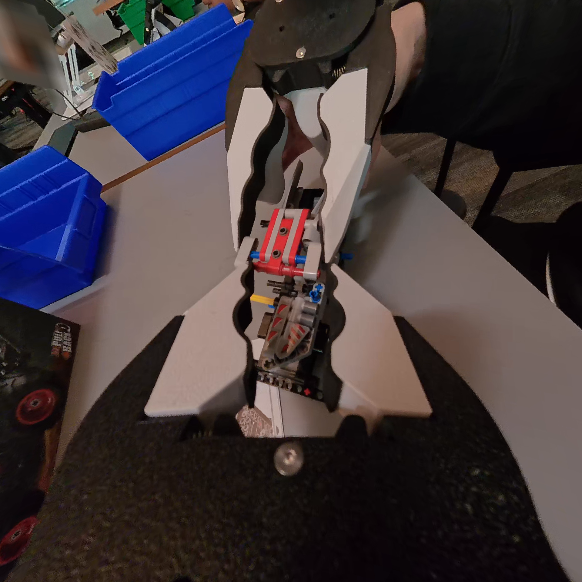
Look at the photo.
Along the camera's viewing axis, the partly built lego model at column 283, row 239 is 15.3 cm out.
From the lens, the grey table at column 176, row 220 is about 35.3 cm away.
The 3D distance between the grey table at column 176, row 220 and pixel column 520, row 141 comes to 40.8 cm.
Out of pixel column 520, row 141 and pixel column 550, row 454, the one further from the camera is pixel column 520, row 141.
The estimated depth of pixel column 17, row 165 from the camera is 36.4 cm.
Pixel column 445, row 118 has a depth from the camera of 22.2 cm.
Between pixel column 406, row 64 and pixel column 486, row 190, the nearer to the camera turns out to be pixel column 406, row 64.
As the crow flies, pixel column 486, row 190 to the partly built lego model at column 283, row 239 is 133.5 cm.
